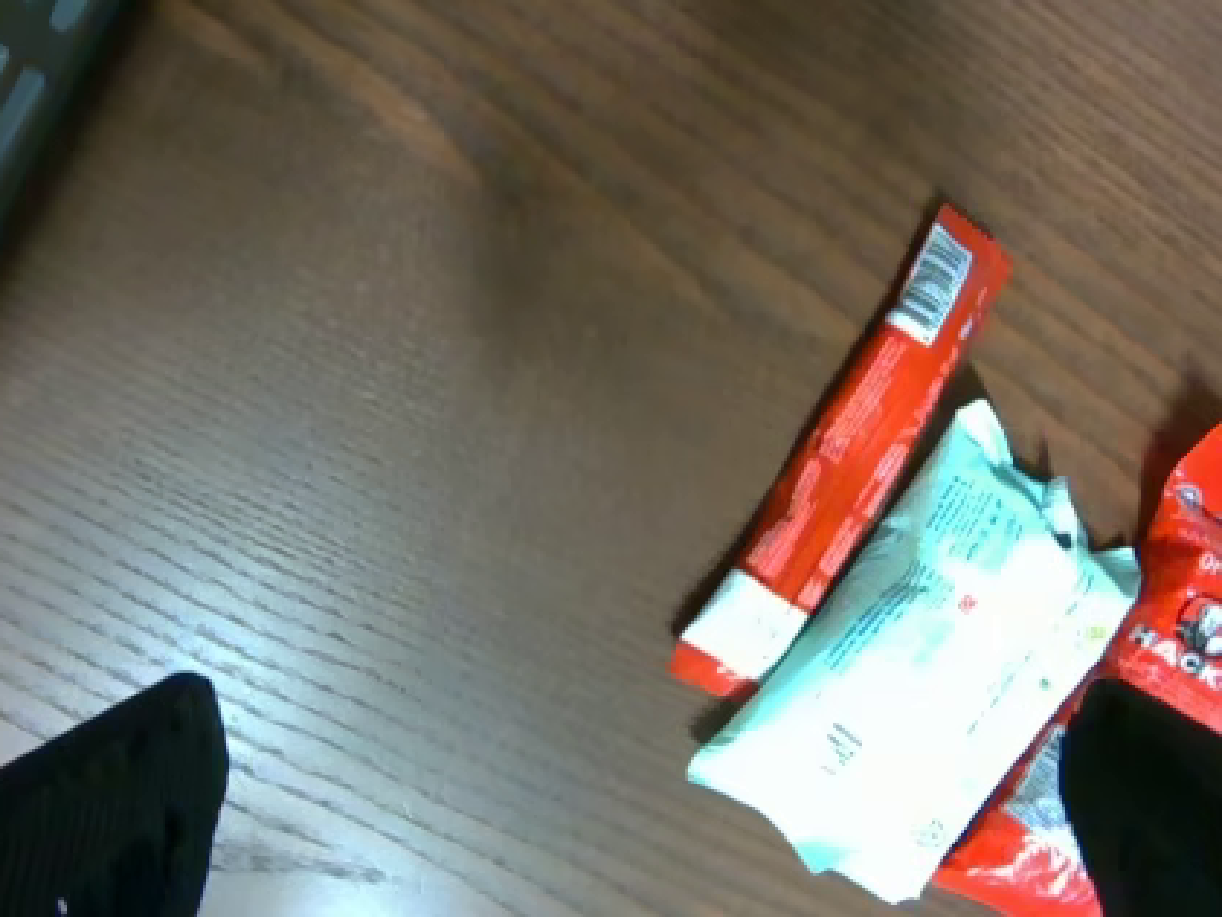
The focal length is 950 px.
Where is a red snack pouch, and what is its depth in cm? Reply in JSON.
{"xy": [819, 512], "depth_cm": 26.8}
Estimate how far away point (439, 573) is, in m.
0.258
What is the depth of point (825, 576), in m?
0.269
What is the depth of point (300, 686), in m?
0.253
